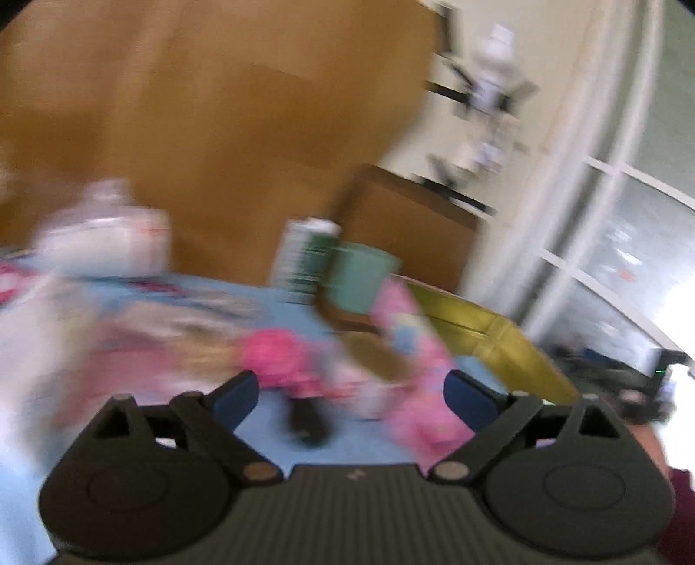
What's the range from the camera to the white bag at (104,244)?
approximately 28.7 centimetres
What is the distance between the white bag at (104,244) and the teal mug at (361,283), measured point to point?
approximately 38.3 centimetres
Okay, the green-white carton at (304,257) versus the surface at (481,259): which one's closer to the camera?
the green-white carton at (304,257)
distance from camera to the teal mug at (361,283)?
approximately 52.4 centimetres
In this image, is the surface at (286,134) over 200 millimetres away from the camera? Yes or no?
yes
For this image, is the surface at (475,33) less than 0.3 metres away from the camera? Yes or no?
no
